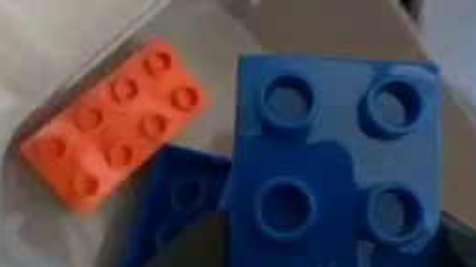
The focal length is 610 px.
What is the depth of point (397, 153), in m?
0.092
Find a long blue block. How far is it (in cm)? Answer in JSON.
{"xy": [330, 247], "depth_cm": 9.0}
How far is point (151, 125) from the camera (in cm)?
21.2
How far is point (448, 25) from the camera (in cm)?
156.4
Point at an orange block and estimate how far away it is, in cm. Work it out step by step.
Position in the image: (111, 126)
Opposite edges: (45, 185), (183, 64)
Apparent size = √((183 - 45)² + (185 - 64)²) = 184 px
True size ≈ 6.3 cm
Depth = focal length × true size / apparent size = 610 × 6.3 / 184 = 20.9 cm
